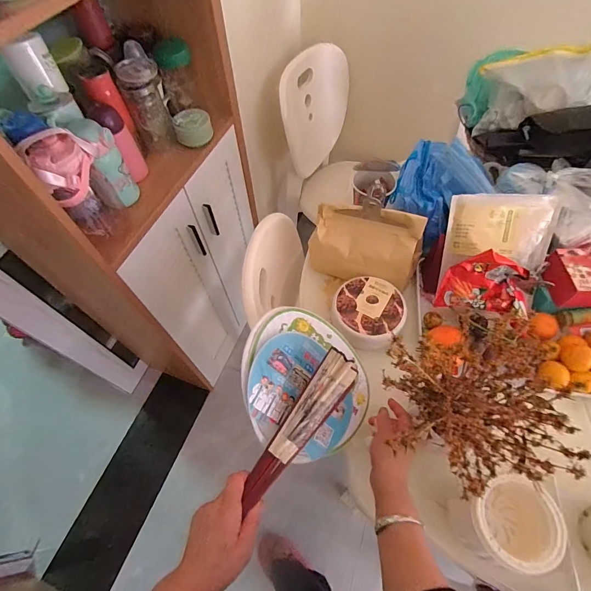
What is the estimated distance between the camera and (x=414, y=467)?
0.681 m

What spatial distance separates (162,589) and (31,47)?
2.830ft

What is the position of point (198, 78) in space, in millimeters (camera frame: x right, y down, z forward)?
(-229, -510, 793)

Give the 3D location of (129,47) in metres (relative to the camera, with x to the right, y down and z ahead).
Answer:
(-0.351, -0.526, 0.714)

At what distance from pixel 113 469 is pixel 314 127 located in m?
1.379

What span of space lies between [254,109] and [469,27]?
2.915ft

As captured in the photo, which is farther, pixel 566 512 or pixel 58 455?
pixel 58 455

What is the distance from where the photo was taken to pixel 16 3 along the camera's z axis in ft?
1.377

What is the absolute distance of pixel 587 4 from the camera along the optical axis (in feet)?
3.829

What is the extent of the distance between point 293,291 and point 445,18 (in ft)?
4.055

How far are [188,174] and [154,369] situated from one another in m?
0.824

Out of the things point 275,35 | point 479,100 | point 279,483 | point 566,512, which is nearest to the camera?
point 566,512

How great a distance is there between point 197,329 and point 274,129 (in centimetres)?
73.1

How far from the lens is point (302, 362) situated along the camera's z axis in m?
0.500

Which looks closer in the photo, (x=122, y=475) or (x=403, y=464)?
(x=403, y=464)

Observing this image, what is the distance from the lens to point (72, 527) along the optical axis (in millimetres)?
1090

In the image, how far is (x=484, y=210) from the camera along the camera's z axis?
0.587 metres

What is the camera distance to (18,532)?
3.518 ft

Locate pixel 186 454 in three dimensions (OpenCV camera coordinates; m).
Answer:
(-0.387, 0.565, 1.200)

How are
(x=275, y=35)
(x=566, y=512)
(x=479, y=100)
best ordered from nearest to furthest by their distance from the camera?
(x=566, y=512), (x=479, y=100), (x=275, y=35)

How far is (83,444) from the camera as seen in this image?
4.015ft

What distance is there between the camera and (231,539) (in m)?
0.368

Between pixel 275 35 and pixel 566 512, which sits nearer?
pixel 566 512
